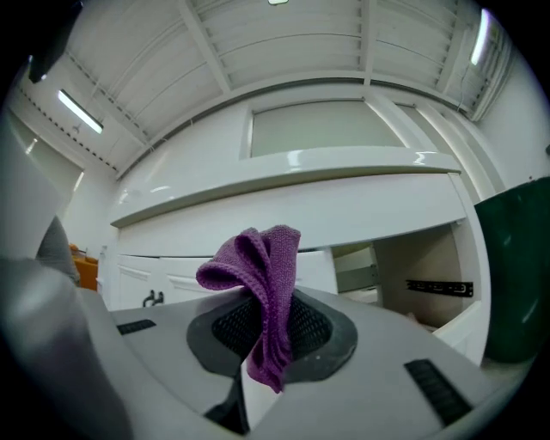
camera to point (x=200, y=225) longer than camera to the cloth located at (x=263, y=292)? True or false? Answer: true
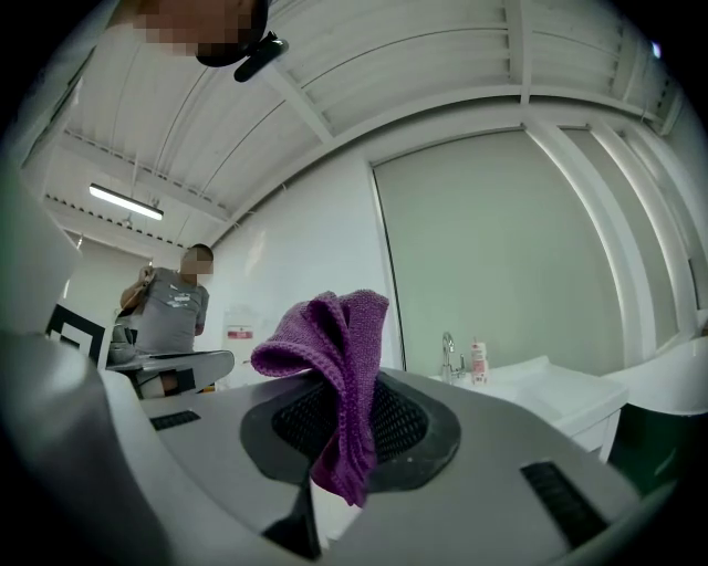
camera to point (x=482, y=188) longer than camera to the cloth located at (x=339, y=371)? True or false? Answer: true
